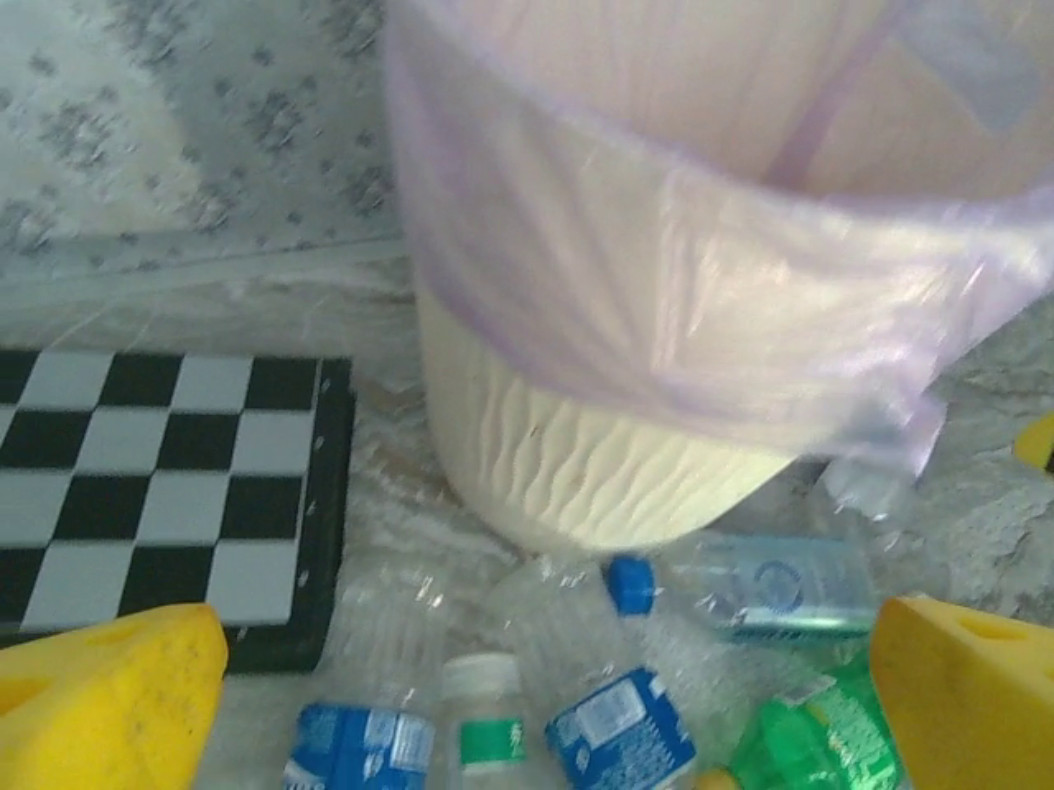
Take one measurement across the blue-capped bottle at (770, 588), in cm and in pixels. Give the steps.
Physical size: about 15.1 cm
Opposite edges: (606, 579), (875, 594)
Size in the image = sqrt((875 - 606)^2 + (594 - 579)^2) = 269 px
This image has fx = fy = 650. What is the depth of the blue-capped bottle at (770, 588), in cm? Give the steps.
Depth = focal length * physical size / size in the image = 650 * 15.1 / 269 = 36.5 cm
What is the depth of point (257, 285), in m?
0.477
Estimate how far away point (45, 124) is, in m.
0.382
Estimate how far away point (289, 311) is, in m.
0.468
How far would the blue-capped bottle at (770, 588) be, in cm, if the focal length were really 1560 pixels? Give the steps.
Depth = focal length * physical size / size in the image = 1560 * 15.1 / 269 = 87.6 cm
